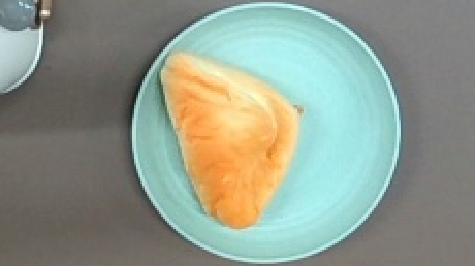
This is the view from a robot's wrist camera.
<question>Edge to edge, how wide is the plate? [mm]</question>
<answer>201 millimeters</answer>
<question>What's the depth of the plate in this frame? [mm]</question>
<answer>593 millimeters</answer>
